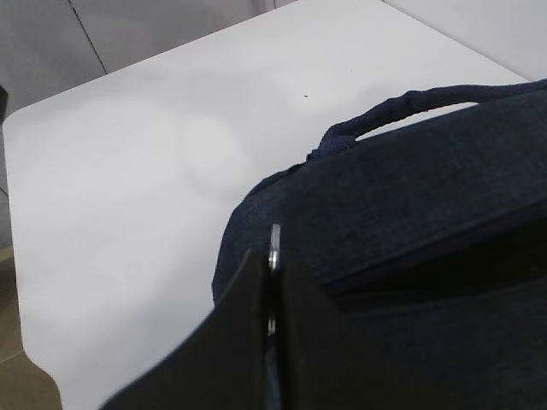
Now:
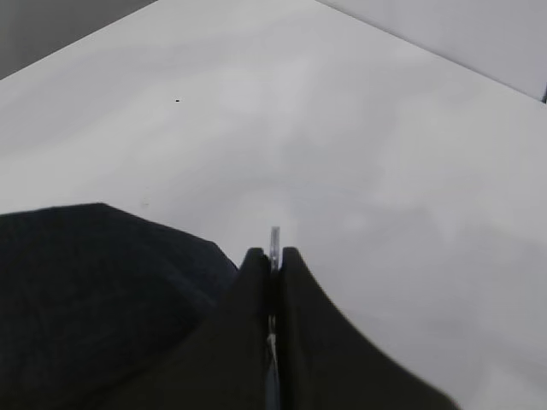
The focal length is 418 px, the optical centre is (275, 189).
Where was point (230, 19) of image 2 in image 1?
[349, 35]
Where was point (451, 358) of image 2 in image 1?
out of view
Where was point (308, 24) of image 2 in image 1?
[422, 48]
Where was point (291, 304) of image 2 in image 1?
on the gripper
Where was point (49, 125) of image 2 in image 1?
[197, 107]
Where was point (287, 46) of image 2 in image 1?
[403, 65]
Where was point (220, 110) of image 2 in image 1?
[345, 112]
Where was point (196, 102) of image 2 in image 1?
[323, 103]
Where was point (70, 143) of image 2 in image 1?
[217, 123]
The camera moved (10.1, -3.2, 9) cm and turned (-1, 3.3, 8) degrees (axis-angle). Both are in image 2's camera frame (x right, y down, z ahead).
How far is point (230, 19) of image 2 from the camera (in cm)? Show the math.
Same point in image 1: (349, 35)
Lens distortion: small
Without the rotation = (349, 35) rotated by (1, -3.3, -8) degrees = (302, 21)
Parallax in x = 302 - 230 = 72 px
Pixels from centre = 302 - 275 = 27 px
Depth = (focal length * move right - pixels from centre * move ahead) / parallax = (418 * 10.1 - 27 * 9) / 72 = (4221.8 - 243) / 72 = 3978.8 / 72 = 55.3 cm
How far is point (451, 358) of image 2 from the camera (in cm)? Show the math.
Same point in image 1: out of view, so can't triangulate
Depth by eye ≈ 24.6 cm
